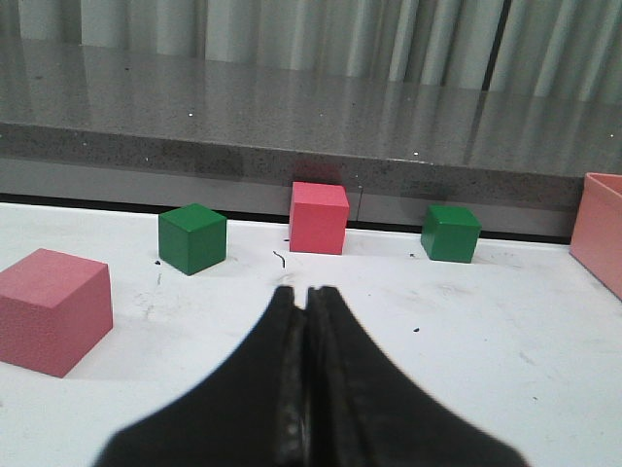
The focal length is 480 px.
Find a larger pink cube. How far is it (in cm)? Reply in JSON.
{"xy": [50, 307], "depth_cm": 30.6}
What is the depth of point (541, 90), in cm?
118.0
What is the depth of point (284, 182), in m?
0.566
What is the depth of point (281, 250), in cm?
52.3
